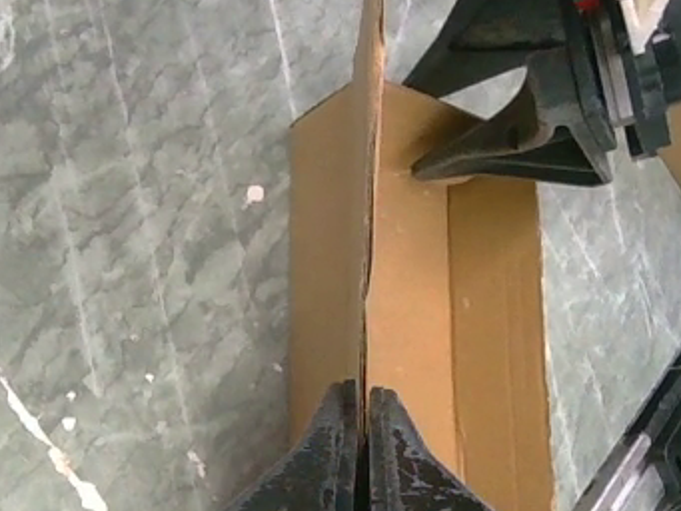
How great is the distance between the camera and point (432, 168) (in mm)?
320

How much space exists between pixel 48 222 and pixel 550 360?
0.841 ft

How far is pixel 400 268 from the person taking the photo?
338mm

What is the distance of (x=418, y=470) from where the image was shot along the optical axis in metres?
0.10

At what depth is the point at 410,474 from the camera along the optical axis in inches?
4.07

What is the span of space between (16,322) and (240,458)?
92 millimetres

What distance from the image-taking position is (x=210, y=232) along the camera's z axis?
0.29 metres

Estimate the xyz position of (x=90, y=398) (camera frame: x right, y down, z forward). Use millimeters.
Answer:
(-82, 47, 257)

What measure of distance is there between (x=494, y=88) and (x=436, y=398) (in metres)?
0.17

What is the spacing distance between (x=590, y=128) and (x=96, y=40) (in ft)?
0.56

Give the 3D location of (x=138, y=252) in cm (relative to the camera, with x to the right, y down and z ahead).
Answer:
(-7.0, -0.1, 27.6)

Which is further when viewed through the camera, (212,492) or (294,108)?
(294,108)

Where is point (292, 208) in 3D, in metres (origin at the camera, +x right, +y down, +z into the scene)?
(-0.019, -0.018, 0.317)

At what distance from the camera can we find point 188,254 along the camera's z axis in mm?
288

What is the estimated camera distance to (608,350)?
0.43 meters

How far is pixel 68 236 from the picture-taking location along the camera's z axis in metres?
0.26

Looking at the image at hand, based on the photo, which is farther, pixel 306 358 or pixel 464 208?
pixel 464 208

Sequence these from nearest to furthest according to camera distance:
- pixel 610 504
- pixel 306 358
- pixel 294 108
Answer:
pixel 306 358
pixel 294 108
pixel 610 504

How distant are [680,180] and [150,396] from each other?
387 millimetres

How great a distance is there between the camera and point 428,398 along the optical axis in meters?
0.34

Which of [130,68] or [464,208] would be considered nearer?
[130,68]

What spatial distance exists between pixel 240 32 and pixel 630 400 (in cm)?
29.4

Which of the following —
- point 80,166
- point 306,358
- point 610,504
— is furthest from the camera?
point 610,504
